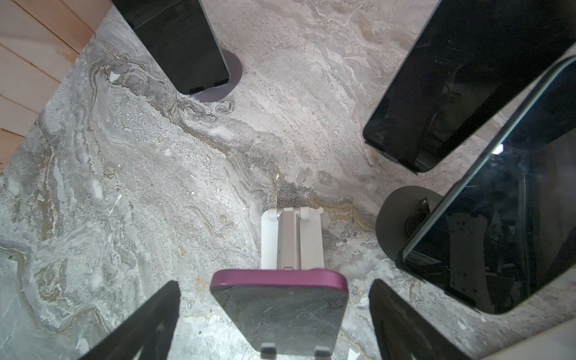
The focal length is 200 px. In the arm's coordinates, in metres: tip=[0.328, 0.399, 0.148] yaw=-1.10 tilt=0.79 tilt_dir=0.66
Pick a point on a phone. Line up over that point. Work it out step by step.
Phone: pixel (279, 314)
Going straight down, the gripper lands at: (272, 290)
Gap right in the image ≈ -0.001 m
Gap up in the image ≈ -0.017 m
Image right, in the arm's axes = (cos(yaw), sin(yaw)) = (cos(-1.10), sin(-1.10)) = (0.454, -0.891)
Image up, in the arm's axes = (-sin(yaw), cos(yaw)) = (0.891, 0.454)
Move = gap right × image right + gap up × image up = -0.001 × (0.454, -0.891) + (-0.017) × (0.891, 0.454) = (-0.016, -0.007) m
Goal = tip + move = (0.328, 0.399) + (-0.016, -0.007) = (0.312, 0.392) m
Distance to move = √((-0.016)² + (-0.007)²) = 0.017 m
Lined up already (within 0.02 m)? 0.017 < 0.02, so yes
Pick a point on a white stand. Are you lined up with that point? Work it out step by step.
White stand: pixel (291, 240)
Going straight down, the gripper lands at: (272, 290)
Gap right in the image ≈ 0.001 m
Gap up in the image ≈ 0.022 m
Image right, in the arm's axes = (cos(yaw), sin(yaw)) = (cos(-1.10), sin(-1.10)) = (0.454, -0.891)
Image up, in the arm's axes = (-sin(yaw), cos(yaw)) = (0.891, 0.454)
Move = gap right × image right + gap up × image up = 0.001 × (0.454, -0.891) + 0.022 × (0.891, 0.454) = (0.020, 0.009) m
Goal = tip + move = (0.328, 0.399) + (0.020, 0.009) = (0.348, 0.408) m
Distance to move = √(0.020² + 0.009²) = 0.022 m
Lined up (within 0.02 m)? 0.022 ≥ 0.02, so no
